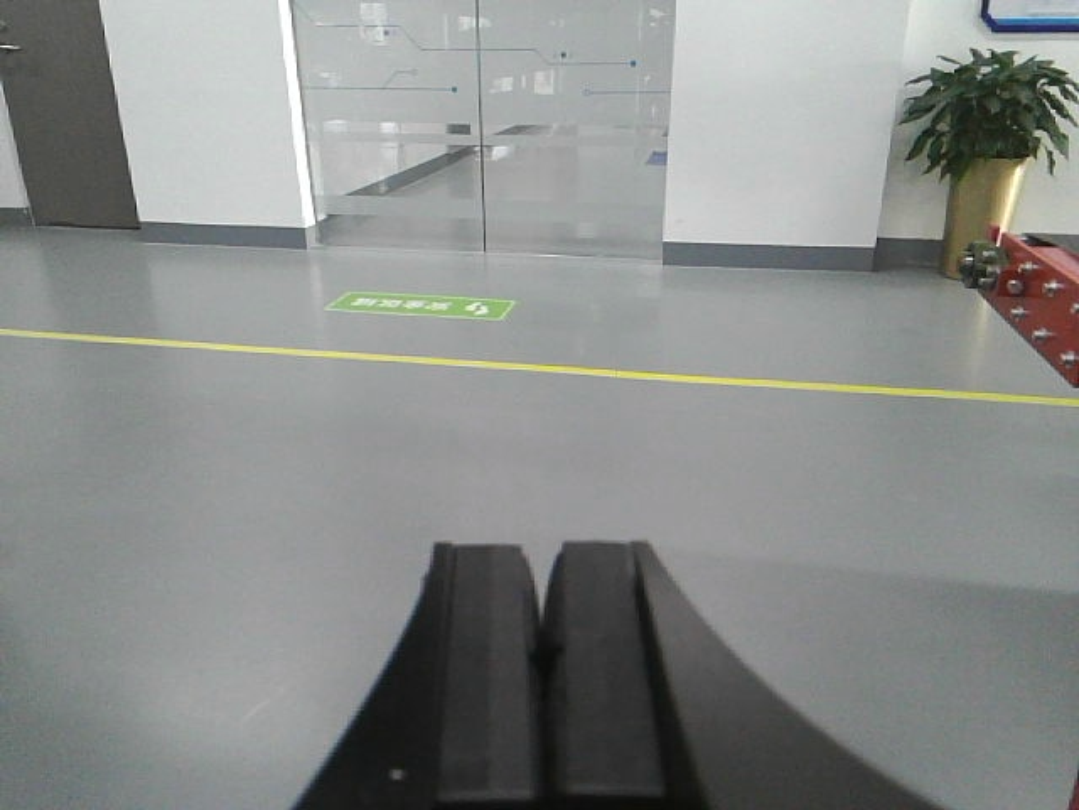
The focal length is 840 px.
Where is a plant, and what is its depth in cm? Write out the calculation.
Position in the image: (995, 105)
Endpoints: (989, 51), (989, 157)
Apparent span = 157 - 51 = 106 px
Actual span ≈ 43.7 cm
Distance = focal length * actual span / apparent span = 840 * 43.7 / 106 = 346.3 cm
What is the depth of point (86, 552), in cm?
174.8
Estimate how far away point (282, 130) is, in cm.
393.9
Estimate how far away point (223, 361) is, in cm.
276.2
